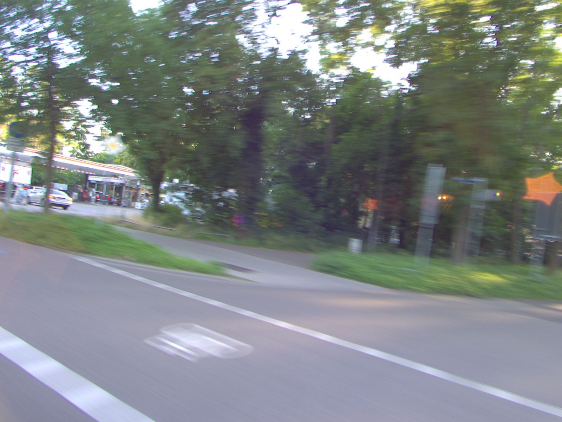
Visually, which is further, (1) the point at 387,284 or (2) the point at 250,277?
(1) the point at 387,284

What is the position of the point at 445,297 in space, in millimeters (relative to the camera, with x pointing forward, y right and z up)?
(10447, 5046, -2557)

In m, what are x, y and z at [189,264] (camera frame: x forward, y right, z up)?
(8.61, -2.25, -1.29)

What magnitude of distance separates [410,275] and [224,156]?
42.5 ft

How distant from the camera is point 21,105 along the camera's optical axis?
12526 mm

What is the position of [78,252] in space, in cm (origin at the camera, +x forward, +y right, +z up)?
(887, -509, -100)

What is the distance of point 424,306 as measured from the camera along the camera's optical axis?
8453 mm

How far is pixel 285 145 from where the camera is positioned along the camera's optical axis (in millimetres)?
25432

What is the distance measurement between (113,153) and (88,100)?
1955 millimetres

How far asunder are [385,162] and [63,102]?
16.9 metres

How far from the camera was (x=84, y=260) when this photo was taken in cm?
828

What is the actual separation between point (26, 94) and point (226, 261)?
29.6 ft

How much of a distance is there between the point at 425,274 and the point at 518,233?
19.1 metres

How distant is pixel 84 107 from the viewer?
1275cm

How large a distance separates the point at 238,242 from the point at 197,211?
5387mm

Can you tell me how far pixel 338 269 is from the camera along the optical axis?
1164cm

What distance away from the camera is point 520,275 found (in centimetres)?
1533

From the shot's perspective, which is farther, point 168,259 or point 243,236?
point 243,236

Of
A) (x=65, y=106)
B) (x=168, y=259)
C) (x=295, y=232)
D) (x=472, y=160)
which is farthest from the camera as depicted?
(x=295, y=232)

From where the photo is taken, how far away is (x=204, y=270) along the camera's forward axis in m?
8.43

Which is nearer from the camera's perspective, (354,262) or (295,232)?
(354,262)

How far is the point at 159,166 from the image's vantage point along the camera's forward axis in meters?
22.2

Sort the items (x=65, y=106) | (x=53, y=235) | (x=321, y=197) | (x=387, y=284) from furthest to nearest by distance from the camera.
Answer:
(x=321, y=197)
(x=65, y=106)
(x=387, y=284)
(x=53, y=235)
